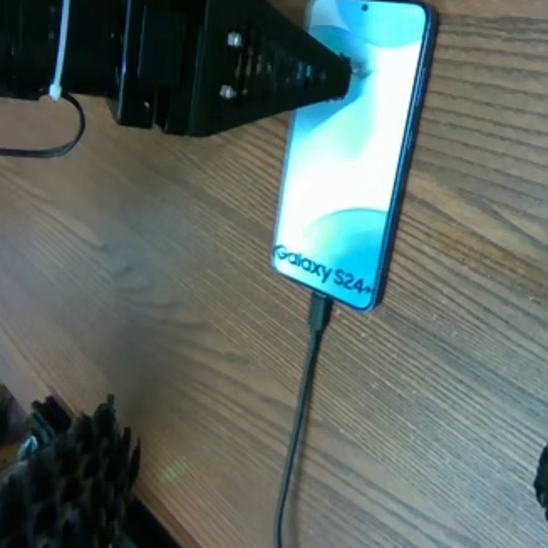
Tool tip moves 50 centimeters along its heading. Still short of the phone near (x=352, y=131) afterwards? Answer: No.
